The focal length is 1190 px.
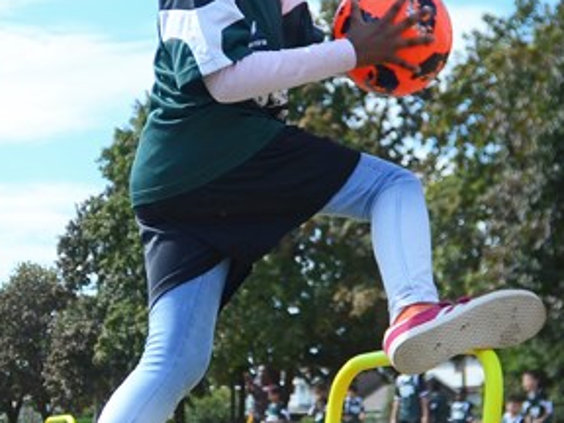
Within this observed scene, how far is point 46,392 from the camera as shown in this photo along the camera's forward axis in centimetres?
546

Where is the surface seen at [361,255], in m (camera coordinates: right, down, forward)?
(2.20, 1.22, 33.32)

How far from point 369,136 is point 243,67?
29849 mm

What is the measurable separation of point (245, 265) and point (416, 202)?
51 cm

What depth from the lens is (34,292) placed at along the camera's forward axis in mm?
5050

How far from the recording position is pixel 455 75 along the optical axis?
32.7 meters

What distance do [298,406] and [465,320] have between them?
6068cm

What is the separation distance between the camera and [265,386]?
20.8 meters

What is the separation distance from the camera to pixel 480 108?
32978 mm

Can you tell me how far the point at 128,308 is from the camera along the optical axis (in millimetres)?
5044

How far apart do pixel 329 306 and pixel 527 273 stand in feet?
24.9

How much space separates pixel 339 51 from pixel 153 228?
714mm

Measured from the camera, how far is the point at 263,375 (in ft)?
72.5

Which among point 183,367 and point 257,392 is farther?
point 257,392

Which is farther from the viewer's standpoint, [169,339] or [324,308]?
[324,308]

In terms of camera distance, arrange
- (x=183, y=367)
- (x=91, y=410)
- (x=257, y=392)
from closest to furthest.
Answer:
(x=183, y=367) → (x=91, y=410) → (x=257, y=392)

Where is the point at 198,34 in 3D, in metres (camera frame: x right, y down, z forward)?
(-0.22, -0.47, 3.14)

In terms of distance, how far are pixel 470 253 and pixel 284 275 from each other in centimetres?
514

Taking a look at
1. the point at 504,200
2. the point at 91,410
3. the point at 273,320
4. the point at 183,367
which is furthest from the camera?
the point at 273,320

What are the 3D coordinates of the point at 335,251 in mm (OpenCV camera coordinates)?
(1494, 1116, 33324)

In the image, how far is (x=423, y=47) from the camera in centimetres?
352

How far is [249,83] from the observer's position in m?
3.14
